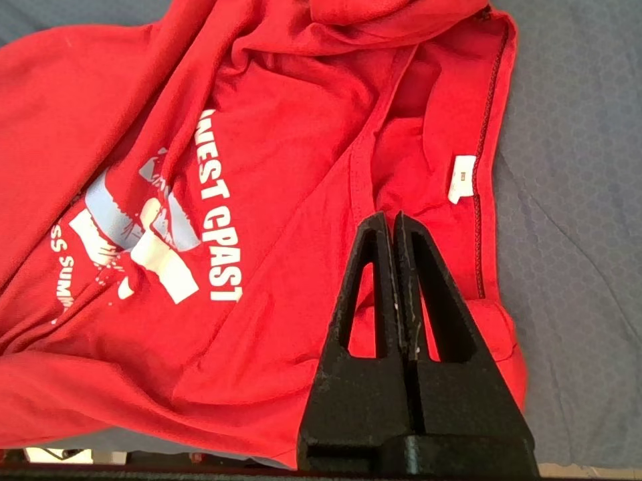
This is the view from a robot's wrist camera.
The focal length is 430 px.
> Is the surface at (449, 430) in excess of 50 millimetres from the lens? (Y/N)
Y
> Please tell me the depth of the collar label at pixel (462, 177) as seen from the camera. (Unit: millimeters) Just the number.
268
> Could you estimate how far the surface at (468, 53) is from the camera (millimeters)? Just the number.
261
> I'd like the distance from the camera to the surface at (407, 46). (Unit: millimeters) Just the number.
261
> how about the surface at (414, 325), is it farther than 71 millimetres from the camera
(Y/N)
Y
